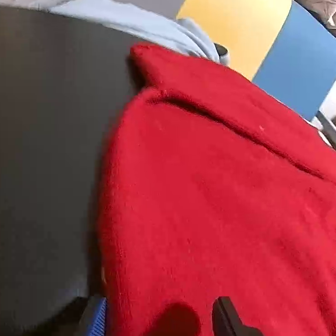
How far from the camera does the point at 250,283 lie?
0.151 meters

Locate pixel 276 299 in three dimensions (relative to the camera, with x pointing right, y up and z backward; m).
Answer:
(0.070, -0.080, -0.151)

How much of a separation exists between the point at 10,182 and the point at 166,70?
0.226m

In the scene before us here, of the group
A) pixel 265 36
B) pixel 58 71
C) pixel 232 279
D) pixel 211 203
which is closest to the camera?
pixel 232 279

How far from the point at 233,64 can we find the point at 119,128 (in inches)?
37.51

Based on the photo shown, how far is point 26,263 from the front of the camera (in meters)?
0.115

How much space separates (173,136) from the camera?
234 millimetres

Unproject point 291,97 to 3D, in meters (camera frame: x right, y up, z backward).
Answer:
(0.537, 0.332, -1.120)

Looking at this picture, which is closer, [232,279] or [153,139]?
[232,279]

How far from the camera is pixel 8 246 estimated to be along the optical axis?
0.382ft

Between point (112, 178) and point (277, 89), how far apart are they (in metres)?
1.115

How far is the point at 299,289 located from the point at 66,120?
0.218 metres

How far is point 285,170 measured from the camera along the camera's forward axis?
0.904ft

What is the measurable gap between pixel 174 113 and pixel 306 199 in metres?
0.156

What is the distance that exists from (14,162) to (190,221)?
4.67 inches

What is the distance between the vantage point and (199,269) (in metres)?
0.143

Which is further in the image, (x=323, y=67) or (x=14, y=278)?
(x=323, y=67)

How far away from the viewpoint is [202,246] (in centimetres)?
15.7

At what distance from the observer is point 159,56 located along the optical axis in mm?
350

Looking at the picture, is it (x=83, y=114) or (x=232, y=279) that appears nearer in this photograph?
(x=232, y=279)

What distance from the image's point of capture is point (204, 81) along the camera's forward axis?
0.331m

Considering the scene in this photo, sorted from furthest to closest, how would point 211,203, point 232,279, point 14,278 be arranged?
point 211,203, point 232,279, point 14,278

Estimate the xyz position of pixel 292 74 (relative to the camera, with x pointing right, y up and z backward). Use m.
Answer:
(0.530, 0.428, -1.069)
